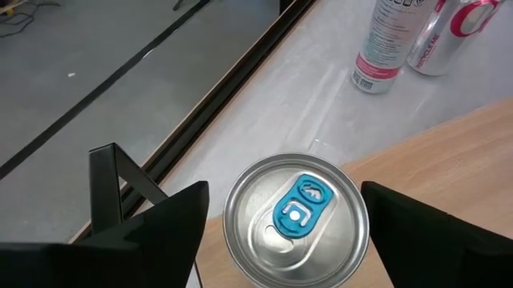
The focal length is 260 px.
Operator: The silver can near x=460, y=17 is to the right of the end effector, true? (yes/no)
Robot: yes
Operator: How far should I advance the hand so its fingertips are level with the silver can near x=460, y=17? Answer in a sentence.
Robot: The fingertips would draw even with the silver can near x=460, y=17 after a forward move of 23.2 cm.
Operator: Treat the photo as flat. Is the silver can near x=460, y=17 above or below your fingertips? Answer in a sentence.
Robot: In the photo, the silver can near x=460, y=17 is above the fingertips.
